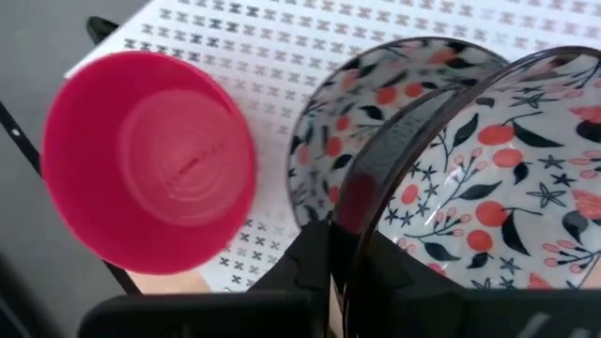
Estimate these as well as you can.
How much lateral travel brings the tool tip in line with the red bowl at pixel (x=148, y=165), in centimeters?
11.5 cm to the left, roughly.
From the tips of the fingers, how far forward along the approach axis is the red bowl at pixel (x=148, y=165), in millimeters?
Approximately 98 mm.
